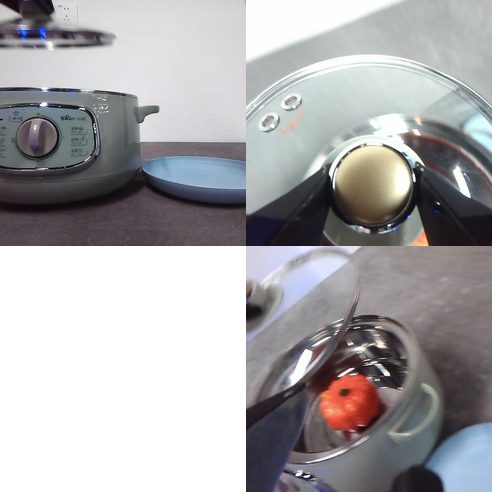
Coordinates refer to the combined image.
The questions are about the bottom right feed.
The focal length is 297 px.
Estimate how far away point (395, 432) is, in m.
0.33
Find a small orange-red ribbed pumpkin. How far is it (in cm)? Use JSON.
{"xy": [350, 401], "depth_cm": 39.6}
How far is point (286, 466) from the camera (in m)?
0.33
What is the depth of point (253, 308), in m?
0.29
